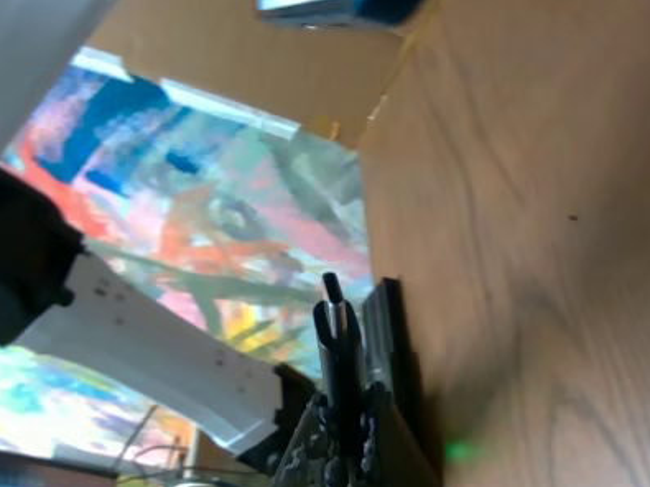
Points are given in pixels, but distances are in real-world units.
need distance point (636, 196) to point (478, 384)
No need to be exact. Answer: 20cm.
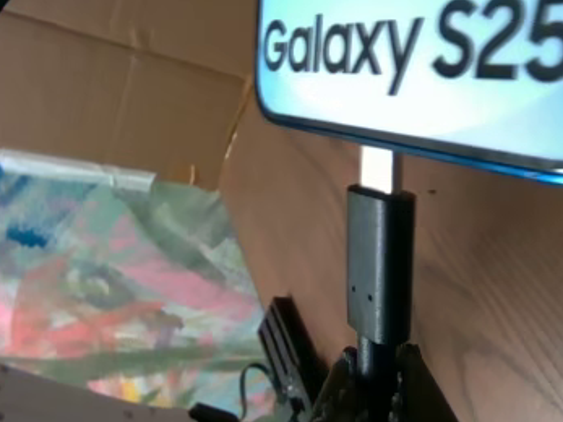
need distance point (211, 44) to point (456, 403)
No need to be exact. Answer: 64cm.
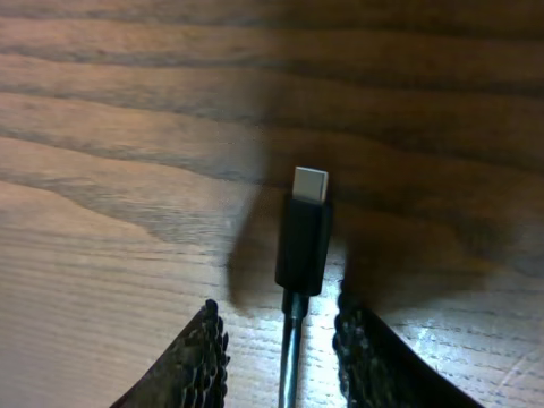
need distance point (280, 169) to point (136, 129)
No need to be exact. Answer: 4cm.
